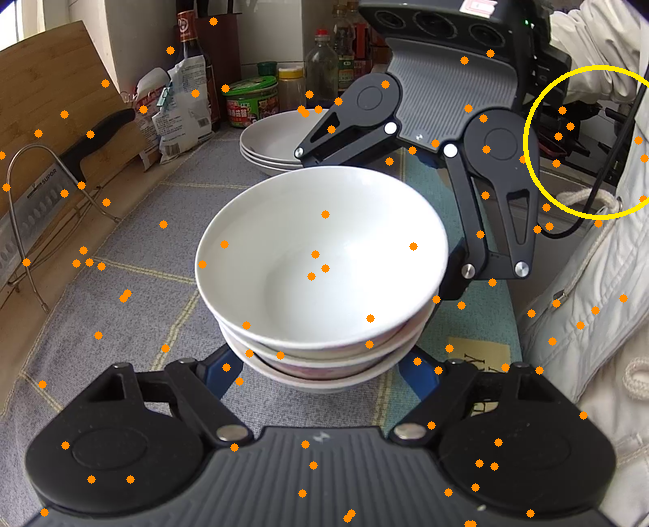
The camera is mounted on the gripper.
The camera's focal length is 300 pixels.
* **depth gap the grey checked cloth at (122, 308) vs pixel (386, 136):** 6.2 cm
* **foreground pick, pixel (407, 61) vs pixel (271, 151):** pixel (407, 61)
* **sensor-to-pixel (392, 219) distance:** 14.7 cm
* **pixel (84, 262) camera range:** 26.0 cm
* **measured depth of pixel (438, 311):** 22.0 cm
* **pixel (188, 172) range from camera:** 38.1 cm
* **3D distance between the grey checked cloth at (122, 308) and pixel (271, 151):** 26.9 cm
